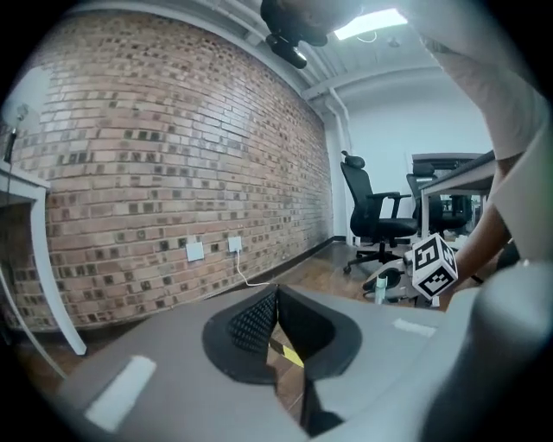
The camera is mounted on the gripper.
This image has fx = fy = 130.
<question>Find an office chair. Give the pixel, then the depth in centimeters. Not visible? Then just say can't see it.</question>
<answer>(377, 217), 83.0 centimeters</answer>
